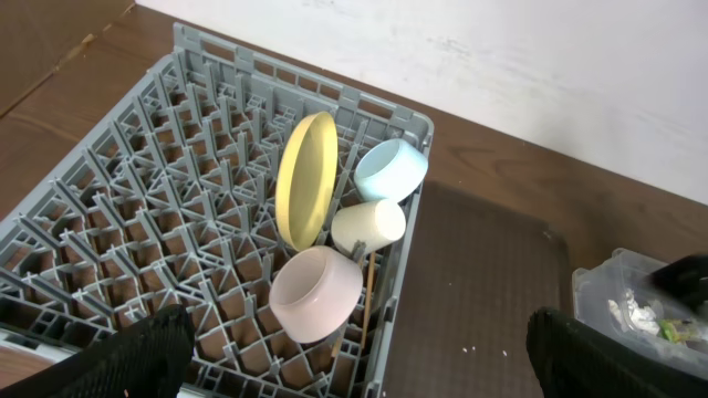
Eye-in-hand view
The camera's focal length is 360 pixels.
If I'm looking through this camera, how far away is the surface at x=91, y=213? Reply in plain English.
499 mm, roughly.
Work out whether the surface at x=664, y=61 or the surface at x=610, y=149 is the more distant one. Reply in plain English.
the surface at x=610, y=149
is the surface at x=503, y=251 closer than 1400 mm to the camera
yes
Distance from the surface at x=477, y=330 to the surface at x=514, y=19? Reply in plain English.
About 504 mm apart.
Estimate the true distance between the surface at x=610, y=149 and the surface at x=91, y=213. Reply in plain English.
My estimate is 939 mm.
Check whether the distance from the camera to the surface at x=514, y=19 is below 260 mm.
no
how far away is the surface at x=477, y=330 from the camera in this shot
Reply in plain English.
535 mm, roughly.
